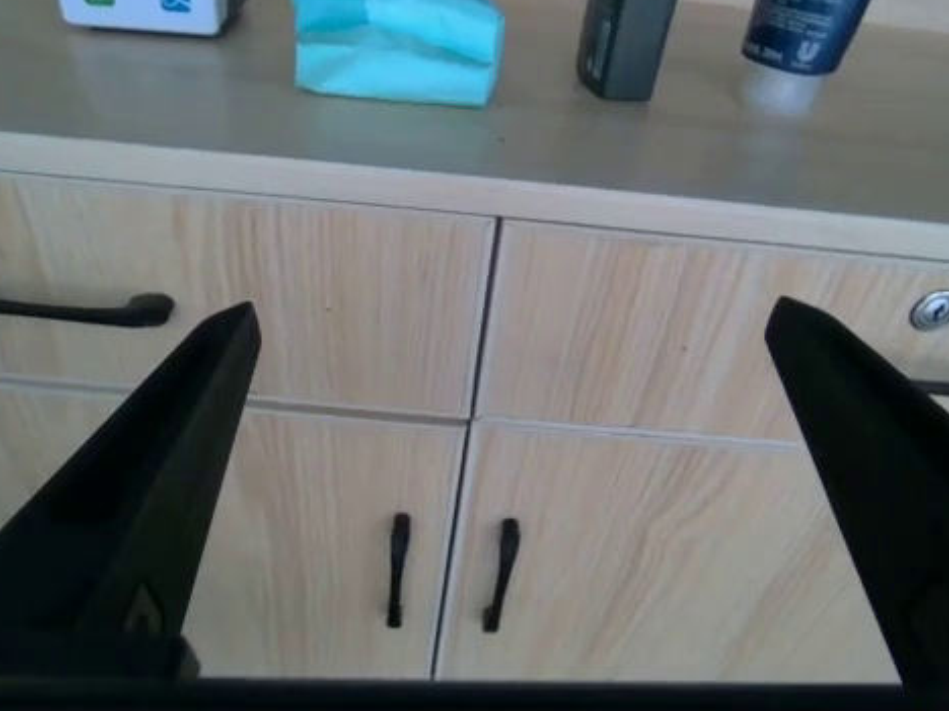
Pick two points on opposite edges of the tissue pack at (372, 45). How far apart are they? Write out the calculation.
True span ~ 10.5 cm
Endpoints: (297, 45), (501, 45)
Apparent span = 501 - 297 = 204 px
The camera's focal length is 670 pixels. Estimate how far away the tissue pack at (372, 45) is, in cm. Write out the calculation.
Depth = focal length * true span / apparent span = 670 * 10.5 / 204 = 34.5 cm
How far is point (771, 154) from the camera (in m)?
0.36
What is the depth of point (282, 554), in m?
0.49
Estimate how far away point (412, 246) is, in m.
0.32
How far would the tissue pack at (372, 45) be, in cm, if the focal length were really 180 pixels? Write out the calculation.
Depth = focal length * true span / apparent span = 180 * 10.5 / 204 = 9.3 cm
